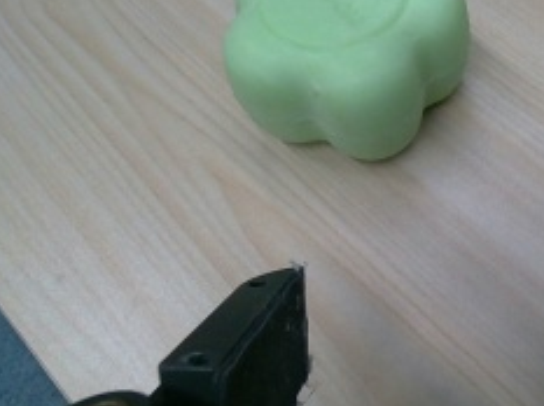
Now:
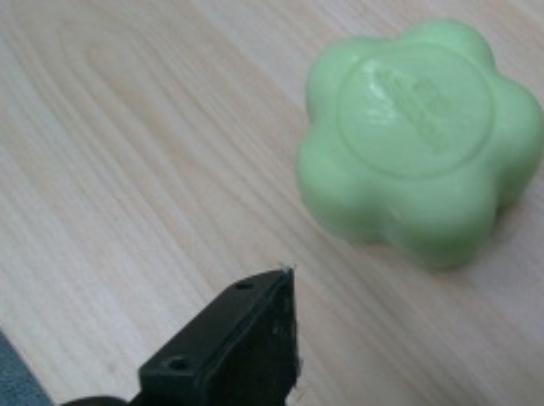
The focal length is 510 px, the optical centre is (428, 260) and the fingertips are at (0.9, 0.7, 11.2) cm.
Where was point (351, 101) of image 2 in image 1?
out of view
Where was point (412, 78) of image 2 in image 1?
out of view
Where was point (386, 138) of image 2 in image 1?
[304, 14]
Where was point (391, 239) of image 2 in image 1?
[322, 125]
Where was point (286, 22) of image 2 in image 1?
out of view
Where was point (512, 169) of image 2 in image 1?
[431, 42]
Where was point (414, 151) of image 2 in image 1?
[331, 24]
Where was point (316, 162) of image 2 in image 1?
[239, 45]
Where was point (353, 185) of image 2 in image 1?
[275, 63]
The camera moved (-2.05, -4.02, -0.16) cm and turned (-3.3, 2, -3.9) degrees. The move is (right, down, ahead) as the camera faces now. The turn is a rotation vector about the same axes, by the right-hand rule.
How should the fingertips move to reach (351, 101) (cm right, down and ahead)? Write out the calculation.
Match in image 1: out of view, so can't triangulate
Depth by eye ≈ 12.5 cm
Right of the camera = (x - centre x) × depth / focal length = (351 - 428) × 12.5 / 510 = -1.9 cm
Down from the camera = (y - centre y) × depth / focal length = (101 - 260) × 12.5 / 510 = -3.9 cm
From the fingertips = (right, down, depth) - fingertips = (-1.9, -3.9, 12.5) - (0.9, 0.7, 11.2) = (-2.8, -4.6, 1.3) cm
Is that point where the fingertips would close? no
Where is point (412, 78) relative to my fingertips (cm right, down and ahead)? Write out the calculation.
Match in image 1: out of view, so can't triangulate
Depth by eye ≈ 12.7 cm
Right of the camera = (x - centre x) × depth / focal length = (412 - 428) × 12.7 / 510 = -0.4 cm
Down from the camera = (y - centre y) × depth / focal length = (78 - 260) × 12.7 / 510 = -4.5 cm
From the fingertips = (right, down, depth) - fingertips = (-0.4, -4.5, 12.7) - (0.9, 0.7, 11.2) = (-1.3, -5.2, 1.5) cm
Is that point where the fingertips would close? no
